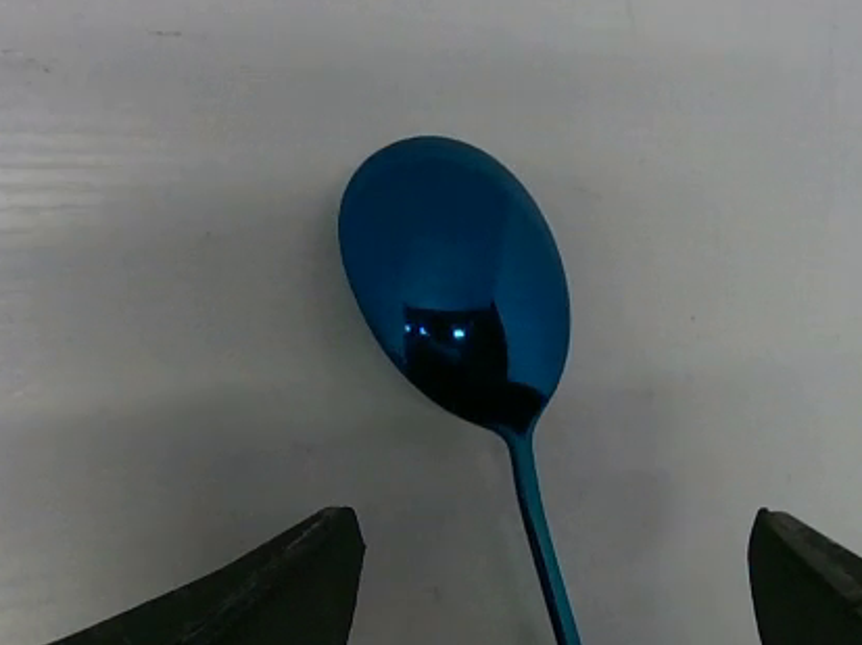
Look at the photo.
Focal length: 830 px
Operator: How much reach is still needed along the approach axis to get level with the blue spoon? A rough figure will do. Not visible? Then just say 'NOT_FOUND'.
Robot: 0.03 m
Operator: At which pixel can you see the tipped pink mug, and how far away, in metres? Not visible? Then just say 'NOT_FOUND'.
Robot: NOT_FOUND
